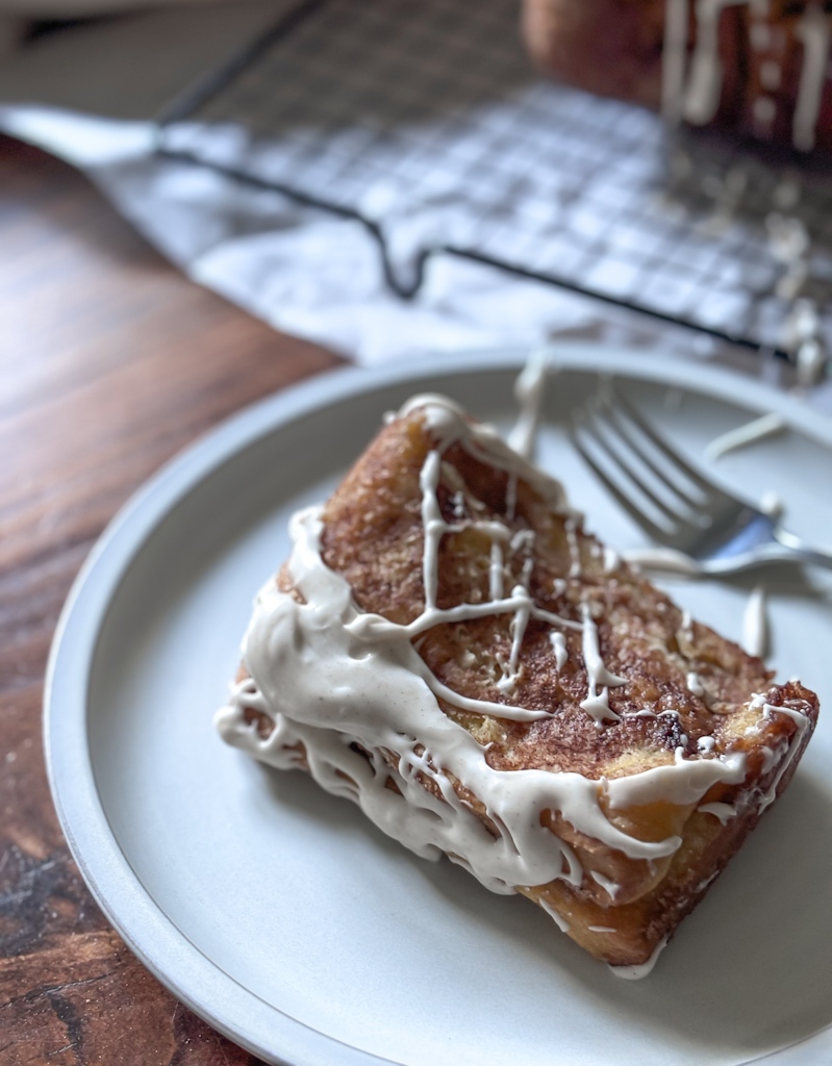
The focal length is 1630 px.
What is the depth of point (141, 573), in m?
0.342
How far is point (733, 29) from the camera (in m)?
0.430
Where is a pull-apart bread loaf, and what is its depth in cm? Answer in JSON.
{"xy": [512, 691], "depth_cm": 29.2}
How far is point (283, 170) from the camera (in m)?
0.483
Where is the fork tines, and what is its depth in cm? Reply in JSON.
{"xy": [641, 470], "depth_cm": 36.2}
